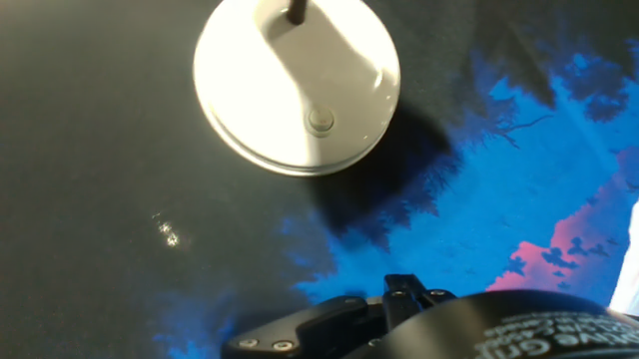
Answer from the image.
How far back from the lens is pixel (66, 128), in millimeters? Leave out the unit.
285
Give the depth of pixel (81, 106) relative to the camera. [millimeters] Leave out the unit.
290
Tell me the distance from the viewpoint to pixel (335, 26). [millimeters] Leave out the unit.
314
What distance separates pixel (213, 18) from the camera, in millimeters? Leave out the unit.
299
